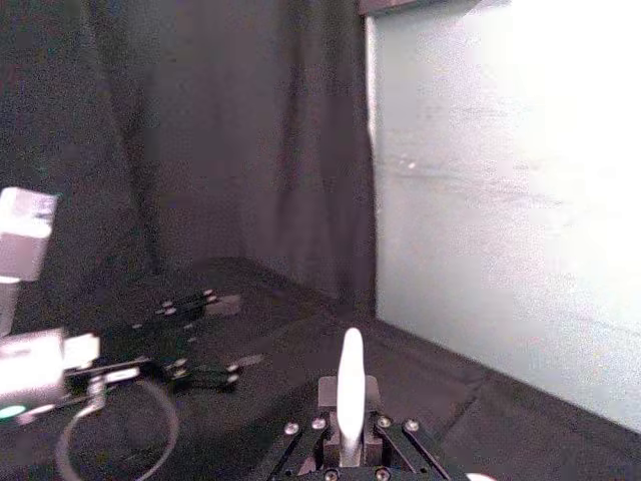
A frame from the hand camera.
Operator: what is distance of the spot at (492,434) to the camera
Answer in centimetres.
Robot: 37.7 cm or so.
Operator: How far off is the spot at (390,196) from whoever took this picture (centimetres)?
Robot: Somewhere near 88.2 cm.
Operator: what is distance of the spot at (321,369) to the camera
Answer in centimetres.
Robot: Roughly 48.2 cm from the viewpoint.
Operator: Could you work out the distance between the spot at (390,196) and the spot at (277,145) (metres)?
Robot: About 0.271 m apart.
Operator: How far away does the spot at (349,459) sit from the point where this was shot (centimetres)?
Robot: 13.3 cm, roughly.
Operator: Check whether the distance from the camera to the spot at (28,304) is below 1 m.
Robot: Yes.
